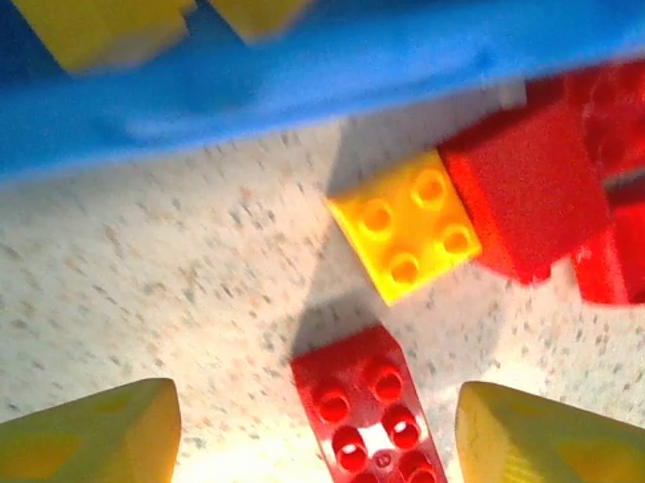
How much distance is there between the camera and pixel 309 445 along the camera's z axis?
0.552 feet

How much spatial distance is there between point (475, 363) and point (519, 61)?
10.5 centimetres

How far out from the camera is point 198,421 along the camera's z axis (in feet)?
0.527

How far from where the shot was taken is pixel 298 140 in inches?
5.94

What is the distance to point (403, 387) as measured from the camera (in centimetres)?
14.5

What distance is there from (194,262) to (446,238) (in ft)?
0.237

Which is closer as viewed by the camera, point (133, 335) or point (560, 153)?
point (560, 153)

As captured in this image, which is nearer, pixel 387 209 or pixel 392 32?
pixel 392 32

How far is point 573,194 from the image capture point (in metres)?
0.135

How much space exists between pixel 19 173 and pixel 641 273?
0.532ft

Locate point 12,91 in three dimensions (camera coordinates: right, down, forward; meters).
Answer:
(-0.053, -0.026, 0.086)

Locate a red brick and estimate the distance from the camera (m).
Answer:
[379,439], 0.149 m

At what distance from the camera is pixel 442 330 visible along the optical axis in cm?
16.9

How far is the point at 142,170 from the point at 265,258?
4.3 centimetres

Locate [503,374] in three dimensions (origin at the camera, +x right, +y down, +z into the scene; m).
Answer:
(0.060, 0.044, 0.176)

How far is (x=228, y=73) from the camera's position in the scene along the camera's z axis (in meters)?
0.091

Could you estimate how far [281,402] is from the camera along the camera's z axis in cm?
16.4

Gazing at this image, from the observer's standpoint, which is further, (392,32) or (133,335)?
(133,335)
